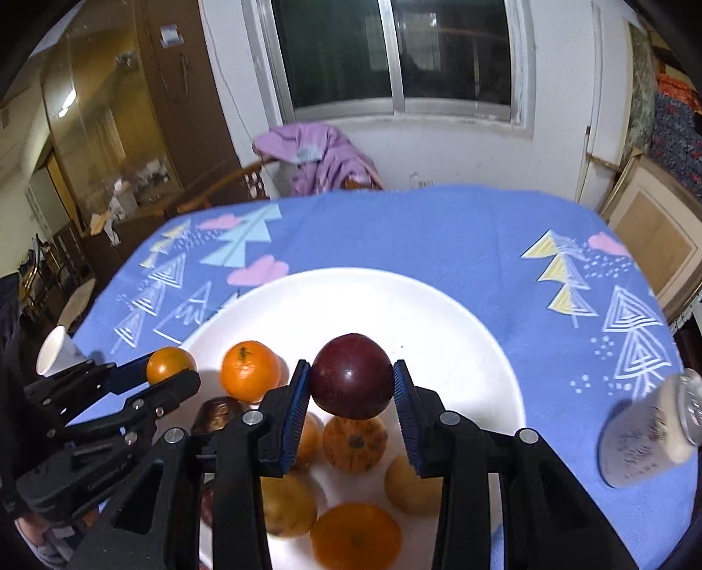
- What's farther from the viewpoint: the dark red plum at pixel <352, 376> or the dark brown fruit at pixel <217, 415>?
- The dark brown fruit
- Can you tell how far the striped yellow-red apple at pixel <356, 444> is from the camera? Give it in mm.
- 135 mm
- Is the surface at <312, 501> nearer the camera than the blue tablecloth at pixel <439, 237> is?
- Yes
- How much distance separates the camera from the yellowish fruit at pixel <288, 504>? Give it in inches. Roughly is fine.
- 4 in
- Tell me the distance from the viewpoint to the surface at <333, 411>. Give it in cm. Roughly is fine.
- 12 cm
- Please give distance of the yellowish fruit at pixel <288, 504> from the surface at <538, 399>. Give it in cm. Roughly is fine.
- 19 cm
